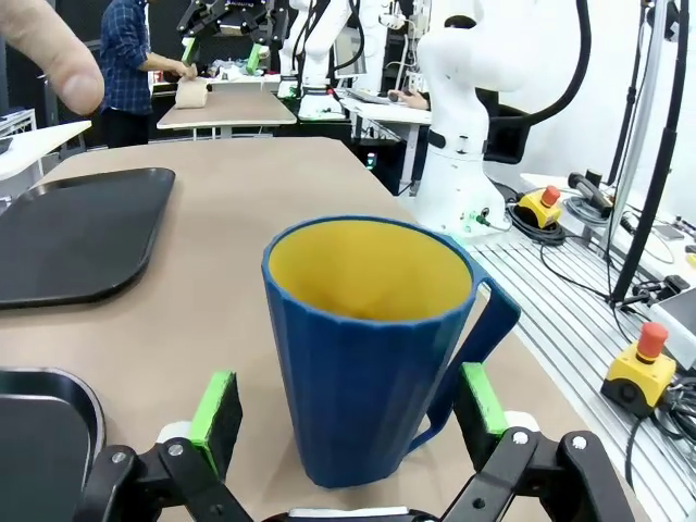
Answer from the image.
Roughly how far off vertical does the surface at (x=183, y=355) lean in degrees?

90

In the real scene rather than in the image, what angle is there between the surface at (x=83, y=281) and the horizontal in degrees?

1

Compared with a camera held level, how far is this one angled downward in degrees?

30

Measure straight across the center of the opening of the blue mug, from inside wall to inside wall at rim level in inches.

2.7

